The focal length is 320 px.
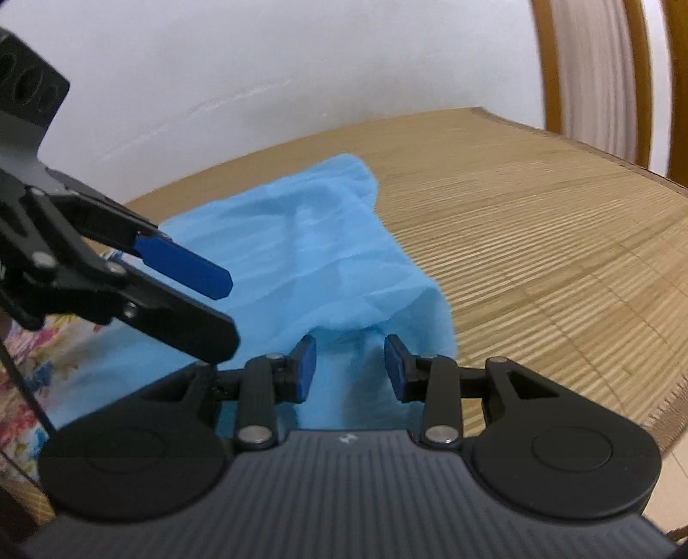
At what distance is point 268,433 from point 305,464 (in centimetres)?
1.2

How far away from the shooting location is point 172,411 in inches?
2.43

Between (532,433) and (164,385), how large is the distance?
9.2 centimetres

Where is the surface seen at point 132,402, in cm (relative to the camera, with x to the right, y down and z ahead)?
(-5.4, 2.8, 6.2)

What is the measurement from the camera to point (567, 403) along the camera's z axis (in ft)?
0.20

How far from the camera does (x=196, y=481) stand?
1.74 inches

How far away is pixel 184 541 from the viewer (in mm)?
32

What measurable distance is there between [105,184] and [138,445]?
910 millimetres

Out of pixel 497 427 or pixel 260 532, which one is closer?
pixel 260 532

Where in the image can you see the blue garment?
(323, 258)

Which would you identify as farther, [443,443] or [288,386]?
[288,386]

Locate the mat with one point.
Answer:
(538, 215)

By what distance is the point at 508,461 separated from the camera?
48mm

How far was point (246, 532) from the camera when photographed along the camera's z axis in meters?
0.04

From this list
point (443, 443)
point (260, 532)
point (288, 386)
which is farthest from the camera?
point (288, 386)

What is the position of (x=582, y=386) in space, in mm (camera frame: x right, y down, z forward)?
(124, 51, 133)

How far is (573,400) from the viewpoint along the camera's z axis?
0.06m

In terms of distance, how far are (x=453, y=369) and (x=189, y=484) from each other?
7.9cm

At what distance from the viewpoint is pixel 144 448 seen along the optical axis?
0.159 ft
